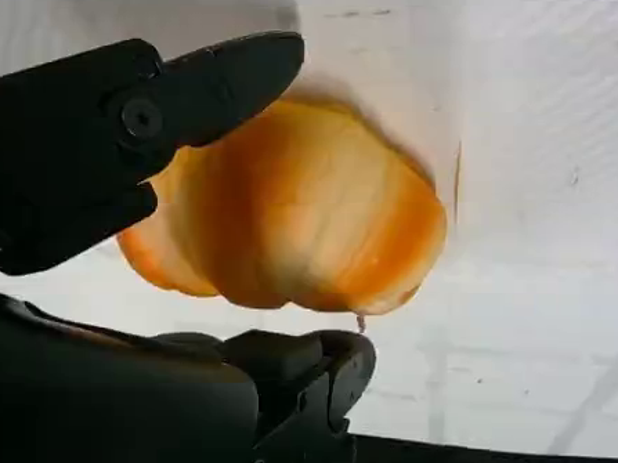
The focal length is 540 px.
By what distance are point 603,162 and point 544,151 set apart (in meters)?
0.017

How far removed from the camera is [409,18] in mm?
134

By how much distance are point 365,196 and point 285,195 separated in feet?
0.075

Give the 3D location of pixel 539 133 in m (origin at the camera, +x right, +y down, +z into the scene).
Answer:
(0.064, -0.027, 0.157)

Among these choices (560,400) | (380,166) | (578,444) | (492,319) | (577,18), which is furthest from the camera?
(578,444)

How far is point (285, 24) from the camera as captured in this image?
0.141 m

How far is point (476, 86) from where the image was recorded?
14.7 centimetres

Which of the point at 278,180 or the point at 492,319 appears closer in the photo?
the point at 278,180

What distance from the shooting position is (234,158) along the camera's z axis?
0.143 m

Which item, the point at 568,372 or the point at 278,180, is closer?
the point at 278,180

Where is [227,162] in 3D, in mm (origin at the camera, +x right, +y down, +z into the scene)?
(-22, -18, 144)

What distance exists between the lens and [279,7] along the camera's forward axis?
13.7cm

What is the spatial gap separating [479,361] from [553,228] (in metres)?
0.126

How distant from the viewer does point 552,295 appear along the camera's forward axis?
22.6cm

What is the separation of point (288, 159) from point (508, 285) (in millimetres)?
127

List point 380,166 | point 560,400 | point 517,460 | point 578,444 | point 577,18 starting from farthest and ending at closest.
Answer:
point 517,460 > point 578,444 > point 560,400 > point 380,166 > point 577,18

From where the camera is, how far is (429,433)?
424 millimetres

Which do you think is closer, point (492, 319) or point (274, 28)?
point (274, 28)

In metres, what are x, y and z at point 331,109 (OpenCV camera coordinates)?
(0.006, -0.036, 0.162)

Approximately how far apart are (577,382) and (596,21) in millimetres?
225

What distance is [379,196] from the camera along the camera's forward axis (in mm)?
152

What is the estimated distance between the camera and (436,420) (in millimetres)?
397

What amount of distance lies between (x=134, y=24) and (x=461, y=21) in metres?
0.086
